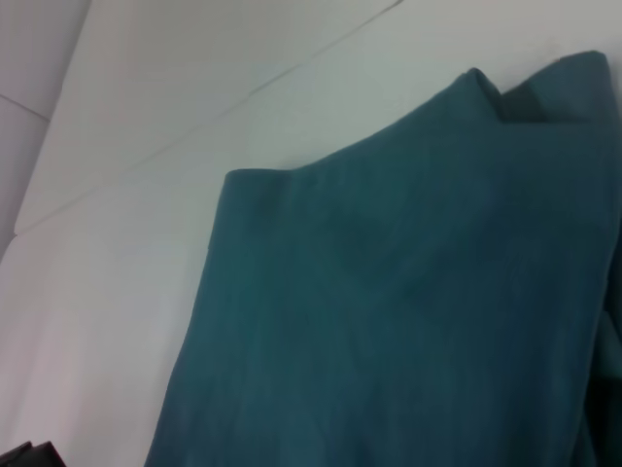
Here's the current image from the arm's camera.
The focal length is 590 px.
Tell me the distance from the camera to point (x=24, y=27). Give it in m. Tell me briefly. Answer: The camera is separated from point (x=24, y=27) by 0.983m.
Of point (x=577, y=54) and point (x=116, y=400), which lies nearer to the camera? Answer in a sentence. Answer: In the depth comparison of point (x=577, y=54) and point (x=116, y=400), the closer one is point (x=577, y=54).
How far does point (x=414, y=81) lie from the point of view of this shot (m)? Tell me briefly. Answer: The scene depth at point (x=414, y=81) is 0.352m.
What's the camera's distance to point (x=169, y=119) (m)? Tell me briefly. Answer: The scene depth at point (x=169, y=119) is 0.604m.
nearer the camera? point (x=155, y=231) or point (x=135, y=382)
Answer in a sentence. Answer: Between point (x=155, y=231) and point (x=135, y=382), the one that comes first in depth is point (x=135, y=382).
how far between point (x=155, y=231) and point (x=116, y=400)
Give it in m. Answer in a sentence. Answer: A straight line from point (x=155, y=231) to point (x=116, y=400) would be 0.149m long.
How far would I have to move to get from point (x=414, y=81) to point (x=169, y=119) in a straight line (m)? Tell me briefly. Answer: The estimated distance from point (x=169, y=119) to point (x=414, y=81) is 0.328m.
